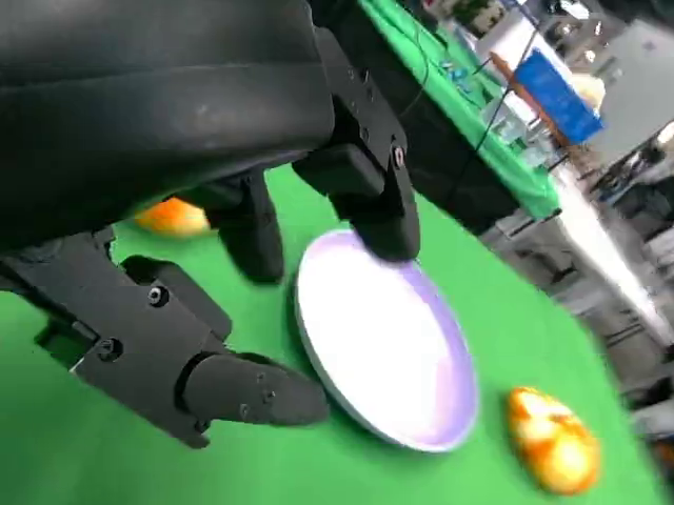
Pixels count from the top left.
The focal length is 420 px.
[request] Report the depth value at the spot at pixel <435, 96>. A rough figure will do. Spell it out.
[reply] Eight hundred twenty-four millimetres
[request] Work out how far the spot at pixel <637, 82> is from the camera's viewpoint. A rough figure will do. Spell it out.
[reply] One thousand two hundred sixteen millimetres
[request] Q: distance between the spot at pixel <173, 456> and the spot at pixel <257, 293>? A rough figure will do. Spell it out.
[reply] One hundred twenty-four millimetres
